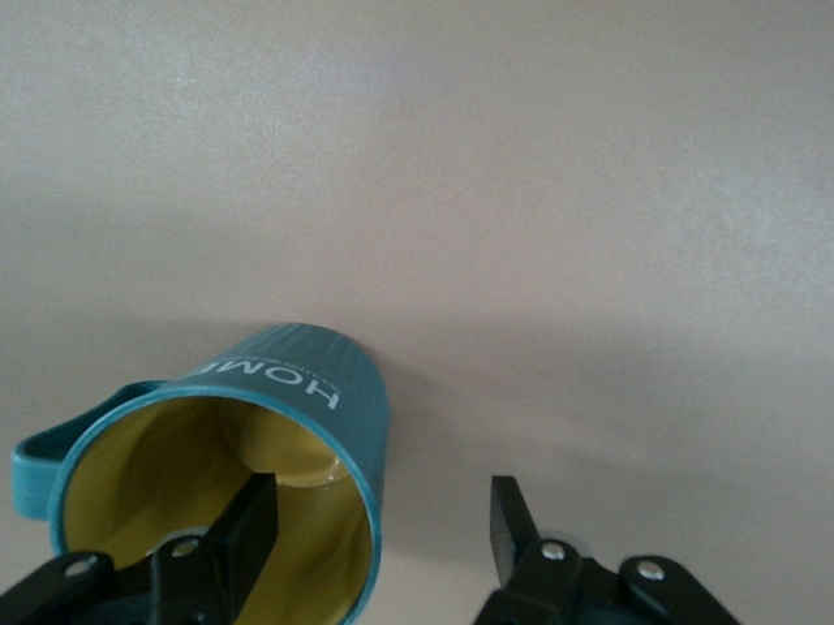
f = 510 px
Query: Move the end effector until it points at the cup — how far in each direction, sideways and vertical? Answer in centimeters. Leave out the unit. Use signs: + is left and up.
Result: 7.9, 0.9
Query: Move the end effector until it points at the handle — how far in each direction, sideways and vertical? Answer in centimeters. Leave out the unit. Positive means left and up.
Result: 9.7, 2.2
